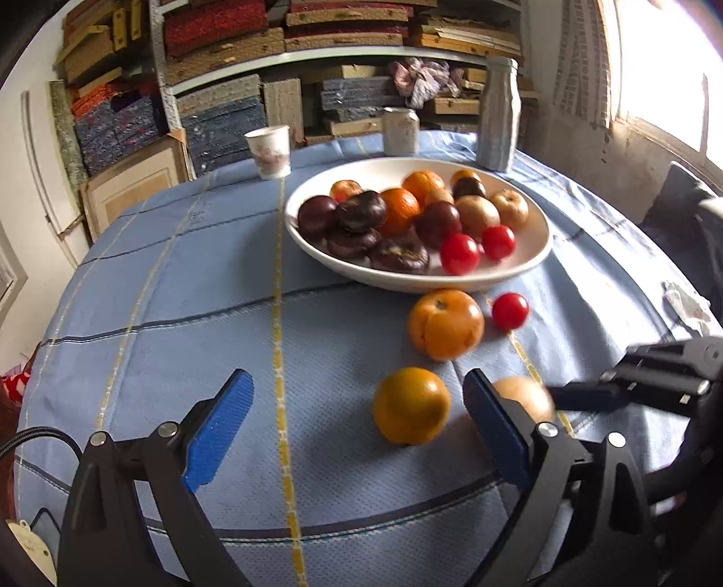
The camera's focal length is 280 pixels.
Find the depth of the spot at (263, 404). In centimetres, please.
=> Around 15.0 centimetres.
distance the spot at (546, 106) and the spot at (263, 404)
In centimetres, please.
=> I'd say 184.2 centimetres.
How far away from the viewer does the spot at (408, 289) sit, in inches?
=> It's 6.8 inches away.
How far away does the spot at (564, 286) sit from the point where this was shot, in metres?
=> 0.196 metres.
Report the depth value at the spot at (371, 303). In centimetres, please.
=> Roughly 20.2 centimetres from the viewpoint.
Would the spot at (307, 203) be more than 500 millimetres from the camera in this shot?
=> No
